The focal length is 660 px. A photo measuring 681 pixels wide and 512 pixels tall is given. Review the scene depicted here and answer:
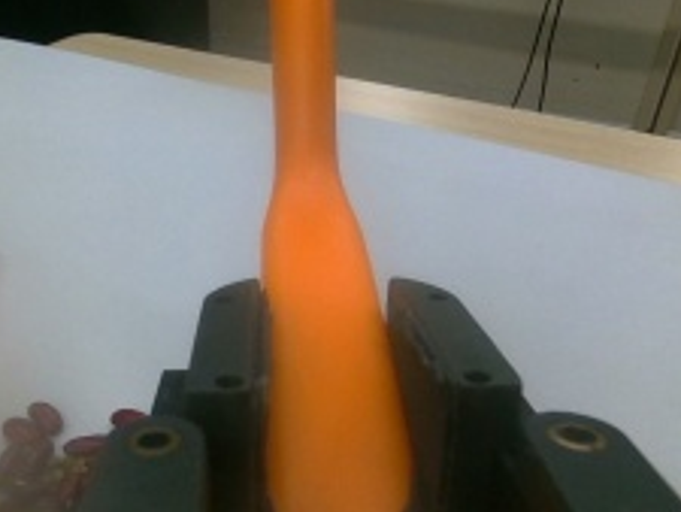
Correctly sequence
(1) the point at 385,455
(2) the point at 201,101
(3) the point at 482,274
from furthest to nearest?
(2) the point at 201,101
(3) the point at 482,274
(1) the point at 385,455

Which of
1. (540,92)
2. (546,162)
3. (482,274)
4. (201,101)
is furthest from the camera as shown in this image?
(540,92)

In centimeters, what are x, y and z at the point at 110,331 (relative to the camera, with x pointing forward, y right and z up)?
(23.8, -8.6, -2.8)

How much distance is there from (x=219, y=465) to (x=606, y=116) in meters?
1.48

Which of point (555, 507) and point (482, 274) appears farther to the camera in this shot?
point (482, 274)

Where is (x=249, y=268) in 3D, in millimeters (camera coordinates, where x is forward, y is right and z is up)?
(272, -38, -5)

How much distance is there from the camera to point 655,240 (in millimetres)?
295

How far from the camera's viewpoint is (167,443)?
0.226ft

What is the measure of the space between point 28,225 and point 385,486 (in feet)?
0.88

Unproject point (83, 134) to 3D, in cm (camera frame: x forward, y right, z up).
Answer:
(37.8, -15.2, 7.1)

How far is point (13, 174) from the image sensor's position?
0.34 meters

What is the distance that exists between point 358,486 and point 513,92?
1451 mm

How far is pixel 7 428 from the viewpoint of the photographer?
19.7 centimetres

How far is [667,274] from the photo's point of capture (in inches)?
10.88

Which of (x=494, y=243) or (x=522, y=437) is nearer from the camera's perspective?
(x=522, y=437)

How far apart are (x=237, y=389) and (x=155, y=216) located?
0.24m

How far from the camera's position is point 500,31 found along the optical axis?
1.39 m

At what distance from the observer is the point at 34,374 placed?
218 mm

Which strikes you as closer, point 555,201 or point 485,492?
point 485,492

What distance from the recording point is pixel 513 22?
1.38 meters

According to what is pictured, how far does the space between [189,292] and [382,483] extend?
188mm

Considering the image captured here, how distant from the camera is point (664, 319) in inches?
9.96

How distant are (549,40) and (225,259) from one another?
1.26 m
